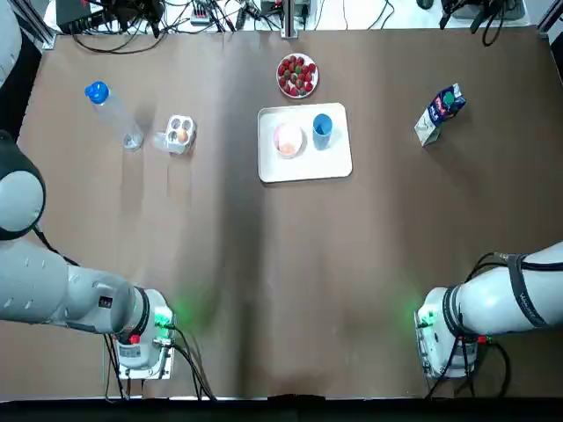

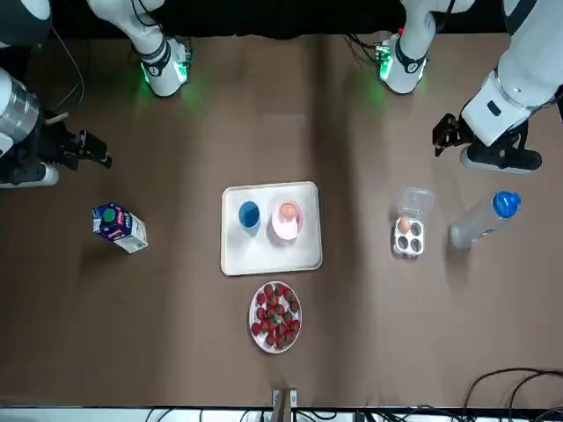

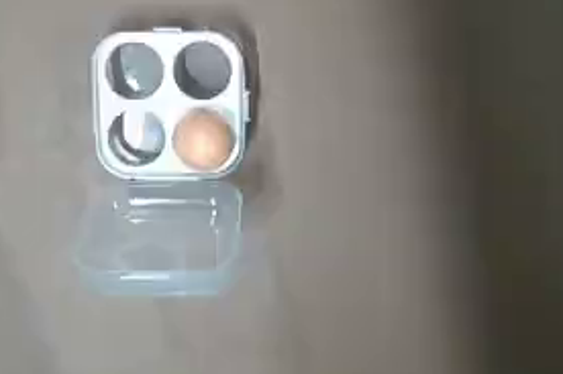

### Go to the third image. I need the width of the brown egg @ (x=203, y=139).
4.0 centimeters.

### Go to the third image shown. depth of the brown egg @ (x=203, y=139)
53.7 centimeters.

